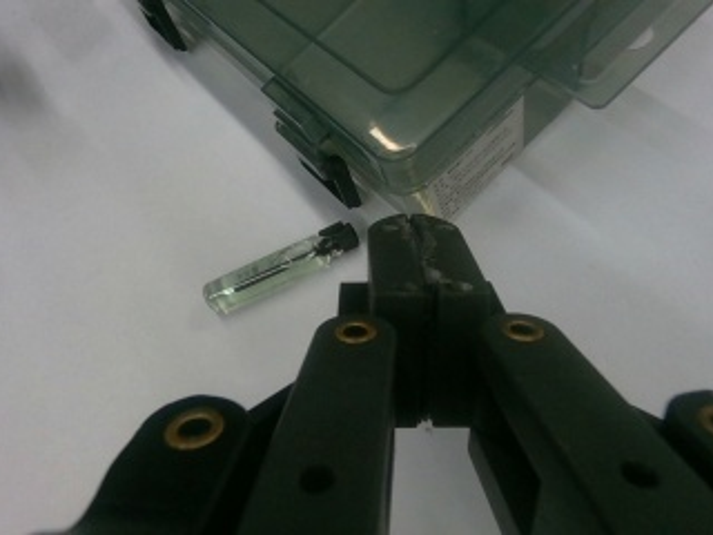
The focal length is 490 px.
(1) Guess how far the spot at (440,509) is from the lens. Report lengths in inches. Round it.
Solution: 5
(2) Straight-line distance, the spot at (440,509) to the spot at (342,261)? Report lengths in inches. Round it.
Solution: 3
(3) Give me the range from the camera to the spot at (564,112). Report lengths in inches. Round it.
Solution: 6
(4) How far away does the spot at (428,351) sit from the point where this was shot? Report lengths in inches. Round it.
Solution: 3
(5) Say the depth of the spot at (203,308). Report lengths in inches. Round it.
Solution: 6
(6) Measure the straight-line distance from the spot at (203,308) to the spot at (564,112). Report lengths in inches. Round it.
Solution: 5
